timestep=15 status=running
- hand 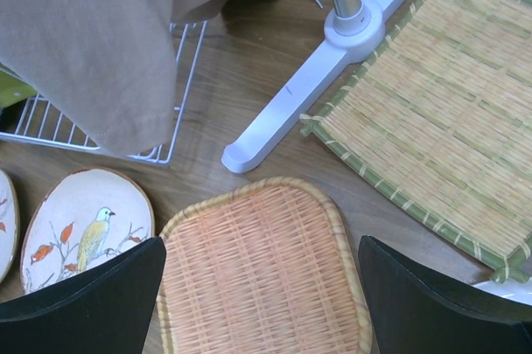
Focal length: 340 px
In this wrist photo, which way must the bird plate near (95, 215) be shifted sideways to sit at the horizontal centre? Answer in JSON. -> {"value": "right"}
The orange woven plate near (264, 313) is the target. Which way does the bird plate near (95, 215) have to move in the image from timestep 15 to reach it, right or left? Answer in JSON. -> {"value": "right"}
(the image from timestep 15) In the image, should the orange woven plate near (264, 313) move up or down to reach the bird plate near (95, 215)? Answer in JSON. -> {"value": "up"}
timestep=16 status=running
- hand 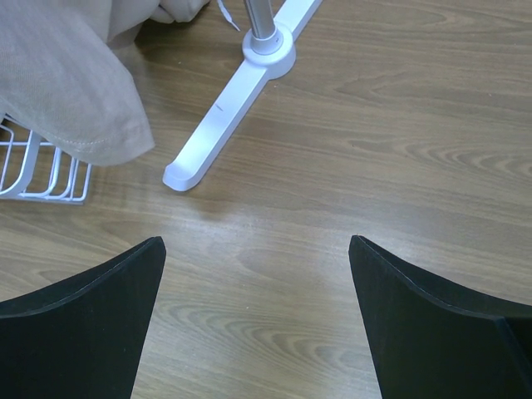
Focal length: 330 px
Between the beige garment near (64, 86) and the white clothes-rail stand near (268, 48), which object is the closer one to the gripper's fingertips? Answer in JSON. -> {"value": "beige garment"}
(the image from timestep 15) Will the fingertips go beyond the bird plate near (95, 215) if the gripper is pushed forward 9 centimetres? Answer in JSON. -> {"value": false}
